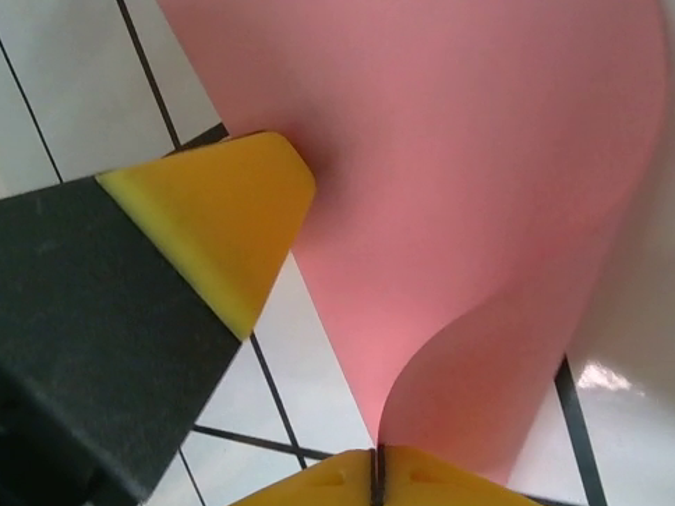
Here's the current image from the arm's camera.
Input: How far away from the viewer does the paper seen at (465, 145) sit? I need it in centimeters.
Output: Somewhere near 9.8 cm.
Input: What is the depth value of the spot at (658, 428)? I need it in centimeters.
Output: Roughly 9.0 cm.
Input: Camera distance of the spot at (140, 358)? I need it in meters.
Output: The depth is 0.088 m.
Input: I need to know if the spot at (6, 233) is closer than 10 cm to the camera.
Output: yes
